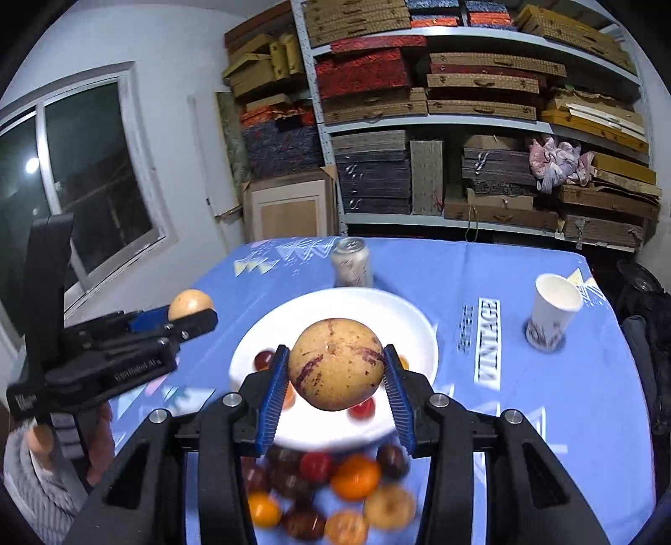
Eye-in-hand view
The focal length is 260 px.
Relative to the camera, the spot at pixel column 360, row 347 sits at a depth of 10.7 centimetres.
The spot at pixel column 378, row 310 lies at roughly 37.1 centimetres from the camera.
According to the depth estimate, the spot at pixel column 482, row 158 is 96.0 centimetres from the camera.
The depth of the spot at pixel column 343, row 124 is 113.0 centimetres.
